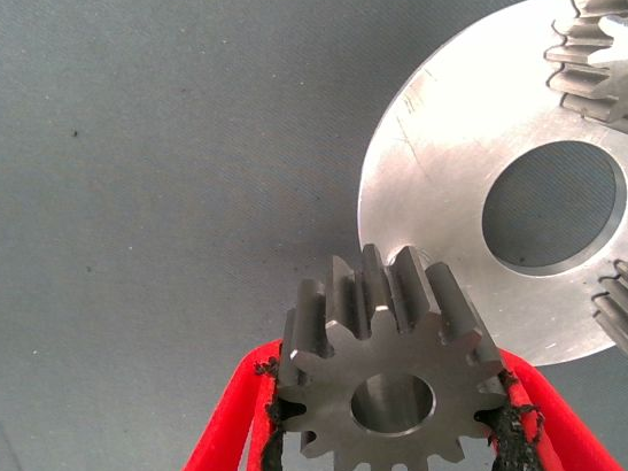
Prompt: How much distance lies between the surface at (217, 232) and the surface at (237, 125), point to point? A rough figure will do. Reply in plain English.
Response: Straight-line distance, the surface at (217, 232) to the surface at (237, 125): 4 cm.

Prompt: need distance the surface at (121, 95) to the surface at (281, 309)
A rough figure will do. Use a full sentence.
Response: The Euclidean distance from the surface at (121, 95) to the surface at (281, 309) measures 10 cm.

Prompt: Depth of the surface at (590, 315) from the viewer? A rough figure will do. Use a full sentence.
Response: Looking through the camera, the surface at (590, 315) is about 17 cm away.

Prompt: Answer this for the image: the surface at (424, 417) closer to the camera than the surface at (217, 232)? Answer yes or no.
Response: Yes.

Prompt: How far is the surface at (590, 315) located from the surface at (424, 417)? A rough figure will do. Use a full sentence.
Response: The vector from the surface at (590, 315) to the surface at (424, 417) has a length of 13 cm.

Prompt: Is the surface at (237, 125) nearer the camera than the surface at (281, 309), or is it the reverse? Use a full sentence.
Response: Looking at the surface at (237, 125) and the surface at (281, 309), what sits nearer the lens is the surface at (237, 125).

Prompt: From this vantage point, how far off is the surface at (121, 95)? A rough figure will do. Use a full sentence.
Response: From the lens, the surface at (121, 95) is about 15 cm away.

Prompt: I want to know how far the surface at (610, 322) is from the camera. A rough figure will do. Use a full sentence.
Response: Relative to the camera, the surface at (610, 322) sits at a depth of 16 cm.

